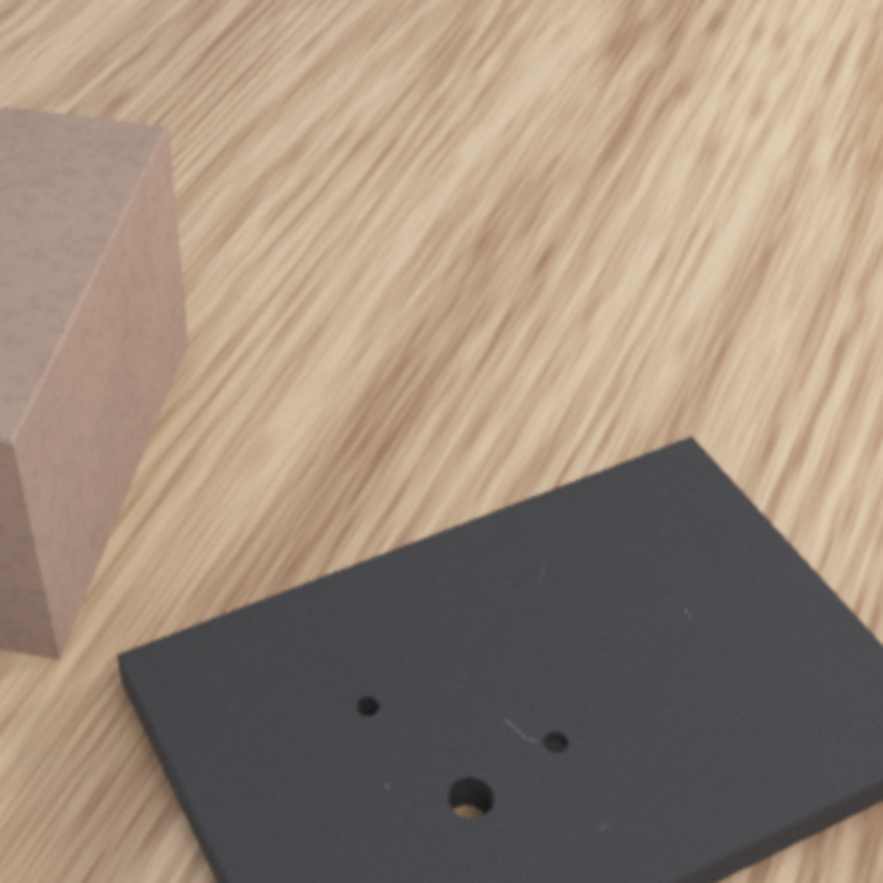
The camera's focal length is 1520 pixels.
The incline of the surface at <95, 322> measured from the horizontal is 90 deg.
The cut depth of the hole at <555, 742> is 4 mm.
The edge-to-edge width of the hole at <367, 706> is 6 mm.
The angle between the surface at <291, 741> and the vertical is 90 deg.
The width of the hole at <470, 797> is 11 mm.
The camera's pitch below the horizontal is 46 deg.
